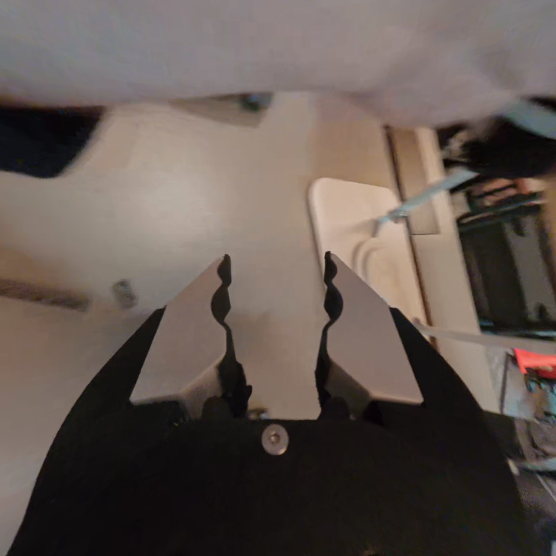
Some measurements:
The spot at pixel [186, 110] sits 7.2 in from the camera.
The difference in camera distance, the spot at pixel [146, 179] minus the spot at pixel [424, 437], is 4.2 in.
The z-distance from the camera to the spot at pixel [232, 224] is 7.5 in.
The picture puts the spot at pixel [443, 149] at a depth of 34.6 in.
